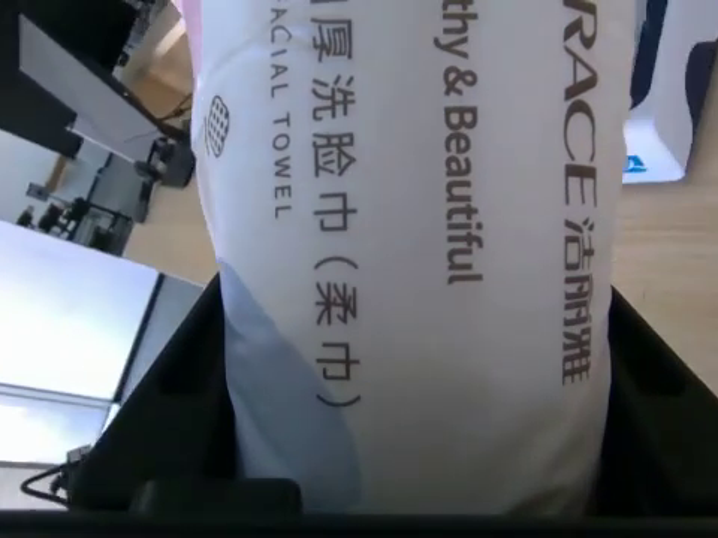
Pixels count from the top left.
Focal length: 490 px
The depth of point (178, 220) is 100.2 cm.
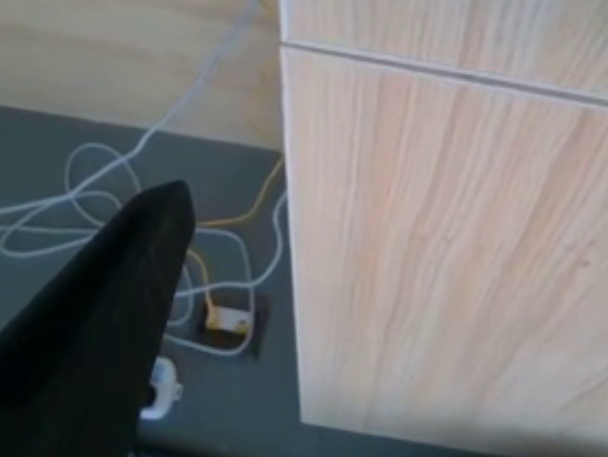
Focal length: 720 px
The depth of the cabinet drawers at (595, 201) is 41.9 cm.
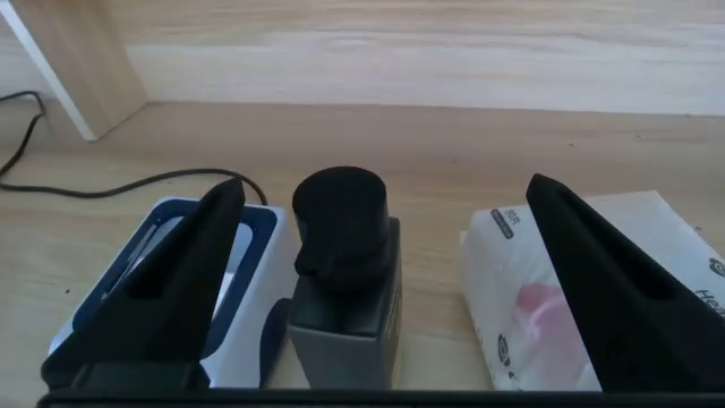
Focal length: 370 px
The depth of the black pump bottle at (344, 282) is 13.4 cm.
